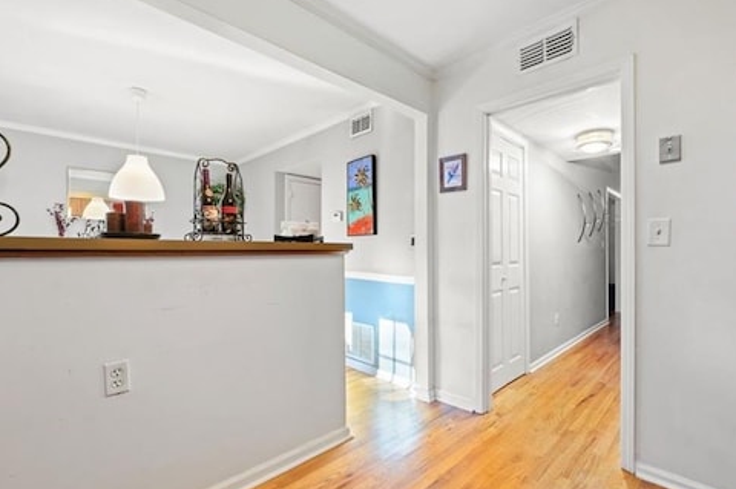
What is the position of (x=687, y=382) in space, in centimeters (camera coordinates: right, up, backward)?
(140, -60, -154)

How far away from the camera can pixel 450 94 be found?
2536mm

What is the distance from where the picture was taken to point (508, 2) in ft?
6.17

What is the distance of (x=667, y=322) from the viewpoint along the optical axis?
1.59 metres

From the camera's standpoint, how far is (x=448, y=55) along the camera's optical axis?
2.42 meters

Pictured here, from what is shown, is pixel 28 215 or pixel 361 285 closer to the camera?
pixel 361 285

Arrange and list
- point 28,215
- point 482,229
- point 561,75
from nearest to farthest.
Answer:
1. point 561,75
2. point 482,229
3. point 28,215

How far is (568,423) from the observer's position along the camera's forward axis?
2.20m

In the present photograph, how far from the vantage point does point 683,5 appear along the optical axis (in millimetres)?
1551

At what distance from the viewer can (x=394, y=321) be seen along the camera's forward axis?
3058 millimetres

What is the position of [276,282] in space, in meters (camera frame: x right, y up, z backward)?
(-0.44, -0.19, -1.84)

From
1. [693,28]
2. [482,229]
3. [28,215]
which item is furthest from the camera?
[28,215]

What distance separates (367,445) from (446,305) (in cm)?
102

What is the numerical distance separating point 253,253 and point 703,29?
2200 mm

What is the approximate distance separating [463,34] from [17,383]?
101 inches

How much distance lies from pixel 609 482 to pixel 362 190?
258cm

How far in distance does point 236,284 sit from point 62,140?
3.97 m

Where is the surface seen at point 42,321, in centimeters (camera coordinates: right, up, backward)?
(-103, -24, -125)

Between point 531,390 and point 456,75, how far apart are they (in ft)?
7.73

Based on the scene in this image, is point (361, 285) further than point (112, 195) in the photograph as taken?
Yes

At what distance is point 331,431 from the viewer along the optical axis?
2.05 metres

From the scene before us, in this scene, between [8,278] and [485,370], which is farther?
[485,370]

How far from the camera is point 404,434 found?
7.06 ft
